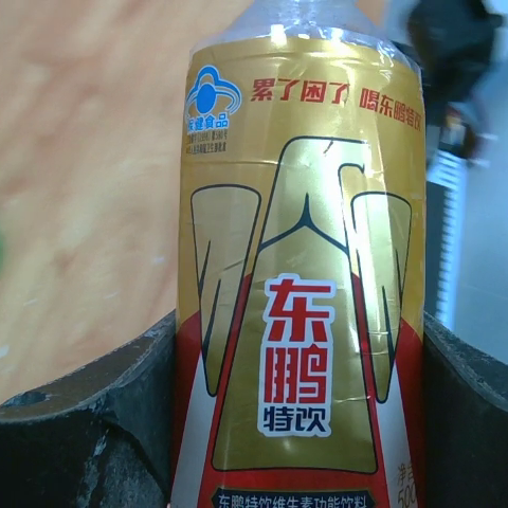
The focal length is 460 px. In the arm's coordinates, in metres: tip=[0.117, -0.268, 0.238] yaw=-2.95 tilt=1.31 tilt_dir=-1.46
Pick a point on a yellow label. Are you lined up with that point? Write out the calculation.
Yellow label: at (304, 168)
Where the gripper would land if it went straight down: (303, 311)
Error right in the image ≈ -0.019 m
Error up in the image ≈ 0.010 m
Image right, in the arm's axes = (cos(yaw), sin(yaw)) = (cos(-2.95), sin(-2.95)) = (-0.982, -0.190)
Image up, in the arm's axes = (-sin(yaw), cos(yaw)) = (0.190, -0.982)
Move = error right × image right + error up × image up = -0.019 × (-0.982, -0.190) + 0.010 × (0.190, -0.982) = (0.021, -0.006) m
Goal = tip + move = (0.117, -0.268) + (0.021, -0.006) = (0.138, -0.274) m
Distance to move = √(0.021² + (-0.006)²) = 0.022 m
Lined up (within 0.02 m)? 0.022 ≥ 0.02, so no
